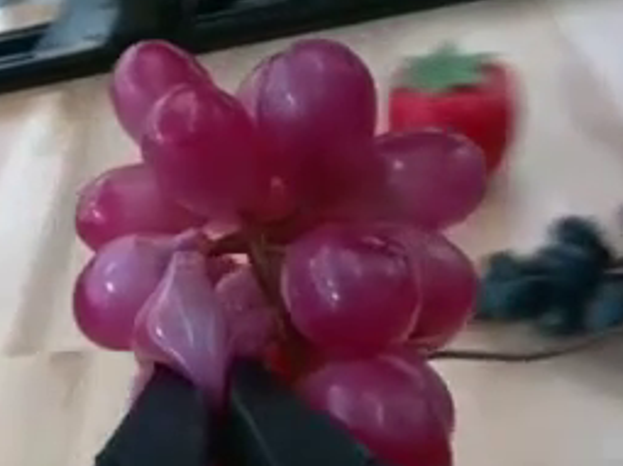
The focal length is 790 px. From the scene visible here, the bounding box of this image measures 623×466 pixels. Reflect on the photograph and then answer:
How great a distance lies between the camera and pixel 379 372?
0.111 m

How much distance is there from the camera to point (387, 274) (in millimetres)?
112

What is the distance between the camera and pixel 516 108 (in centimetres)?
38.3

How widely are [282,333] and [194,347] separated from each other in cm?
1.8

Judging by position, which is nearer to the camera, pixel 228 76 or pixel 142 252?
pixel 142 252

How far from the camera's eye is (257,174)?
0.116 metres

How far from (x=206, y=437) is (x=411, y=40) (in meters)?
0.485

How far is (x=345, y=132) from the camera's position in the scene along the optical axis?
0.394ft

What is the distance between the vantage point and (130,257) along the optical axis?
0.115m

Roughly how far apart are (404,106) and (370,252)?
0.278 m

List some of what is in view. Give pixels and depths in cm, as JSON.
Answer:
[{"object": "grapes", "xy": [284, 233], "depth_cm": 12.1}]

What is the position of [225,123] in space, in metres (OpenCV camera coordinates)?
(-0.012, -0.016, 0.113)

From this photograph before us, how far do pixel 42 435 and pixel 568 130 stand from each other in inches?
11.85

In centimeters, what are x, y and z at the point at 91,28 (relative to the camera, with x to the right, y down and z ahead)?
(-16.5, -15.5, 57.8)

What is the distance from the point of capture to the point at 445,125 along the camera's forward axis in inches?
14.65

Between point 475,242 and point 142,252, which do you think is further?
point 475,242

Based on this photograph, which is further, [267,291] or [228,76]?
[228,76]

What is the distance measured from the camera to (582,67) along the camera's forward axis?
484 millimetres
